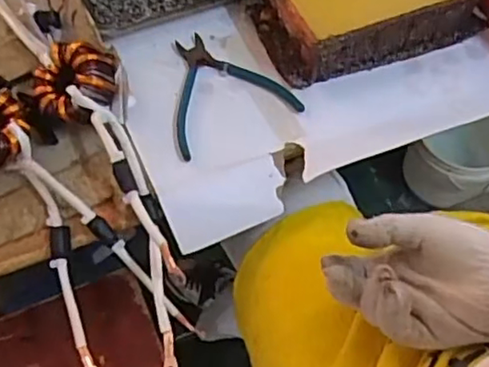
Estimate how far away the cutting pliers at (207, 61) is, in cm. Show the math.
Edges: (176, 108), (305, 108)
Physical size across the line of sight ≈ 13.1 cm
Size in the image = 305 - 176 = 129 px
Focal length ≈ 630 px
Distance from the camera = focal length * physical size / size in the image = 630 * 13.1 / 129 = 64.0 cm
